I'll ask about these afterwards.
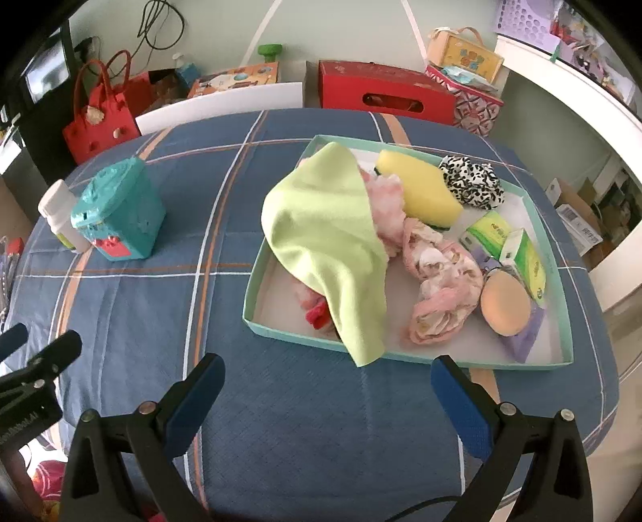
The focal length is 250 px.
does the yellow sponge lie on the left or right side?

Right.

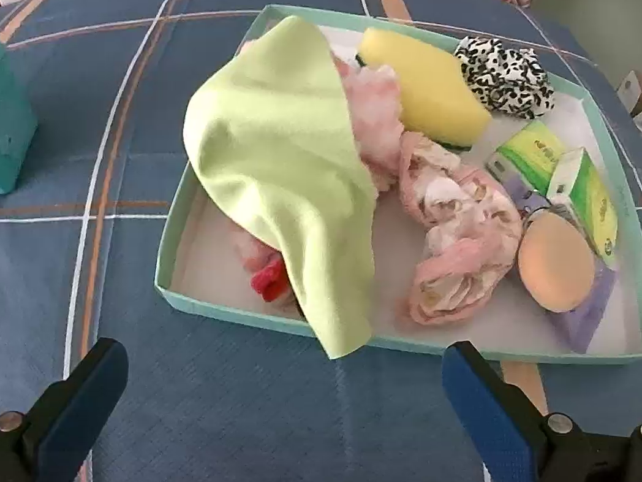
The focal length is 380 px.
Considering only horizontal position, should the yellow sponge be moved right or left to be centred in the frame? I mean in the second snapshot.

Left.

